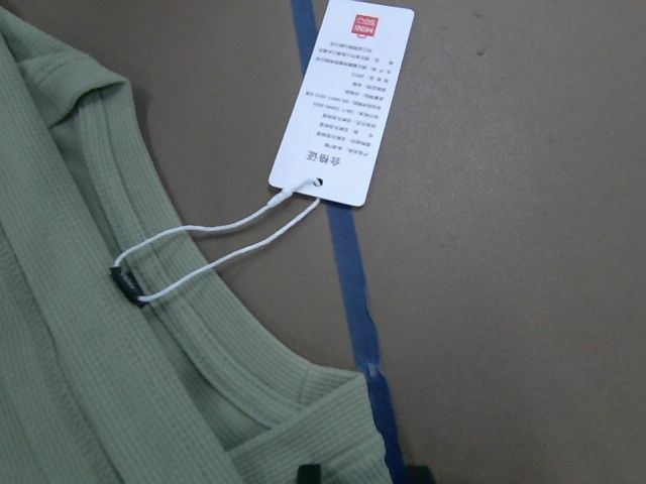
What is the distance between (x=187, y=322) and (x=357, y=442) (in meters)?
0.074

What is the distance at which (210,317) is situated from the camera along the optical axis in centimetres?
17.4

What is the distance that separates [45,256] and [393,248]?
0.428 ft

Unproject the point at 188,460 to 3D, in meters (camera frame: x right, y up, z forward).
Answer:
(-0.044, -0.070, 0.149)

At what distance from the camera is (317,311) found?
17.3 cm

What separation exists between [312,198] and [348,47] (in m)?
0.075

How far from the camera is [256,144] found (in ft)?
0.652

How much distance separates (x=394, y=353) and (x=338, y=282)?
0.107ft

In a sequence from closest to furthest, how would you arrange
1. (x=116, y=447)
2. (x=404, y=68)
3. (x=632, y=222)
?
(x=116, y=447) < (x=632, y=222) < (x=404, y=68)

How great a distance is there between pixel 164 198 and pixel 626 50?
0.208m

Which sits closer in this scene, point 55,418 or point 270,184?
point 55,418

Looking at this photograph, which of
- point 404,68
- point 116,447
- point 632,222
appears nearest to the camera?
point 116,447

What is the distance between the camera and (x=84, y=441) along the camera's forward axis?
0.156 metres

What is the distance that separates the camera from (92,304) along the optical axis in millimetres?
167

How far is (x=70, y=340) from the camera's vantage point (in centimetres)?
16.4

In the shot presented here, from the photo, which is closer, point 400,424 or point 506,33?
point 400,424

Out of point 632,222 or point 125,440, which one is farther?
point 632,222

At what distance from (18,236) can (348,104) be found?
0.464 ft

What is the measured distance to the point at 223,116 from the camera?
0.671 feet

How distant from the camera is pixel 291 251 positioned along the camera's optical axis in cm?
18.2

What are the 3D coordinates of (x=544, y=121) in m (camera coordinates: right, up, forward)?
(0.091, 0.049, 0.193)

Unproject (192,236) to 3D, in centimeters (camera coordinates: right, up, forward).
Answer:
(-5.3, 0.2, 18.8)

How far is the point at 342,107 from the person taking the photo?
0.202m
